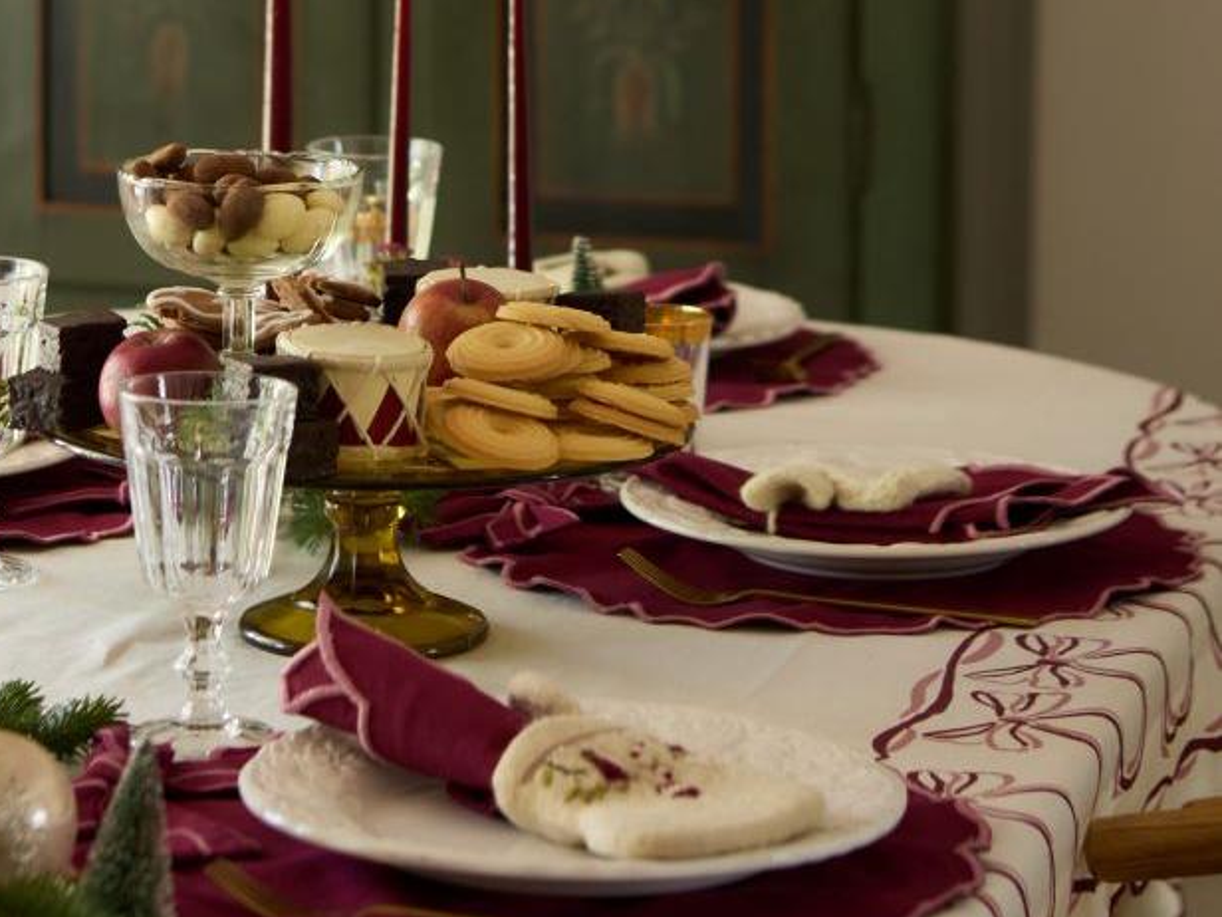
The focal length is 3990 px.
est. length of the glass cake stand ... 0.30 meters
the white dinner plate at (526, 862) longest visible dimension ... 0.26 meters
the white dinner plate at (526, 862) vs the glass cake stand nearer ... the white dinner plate
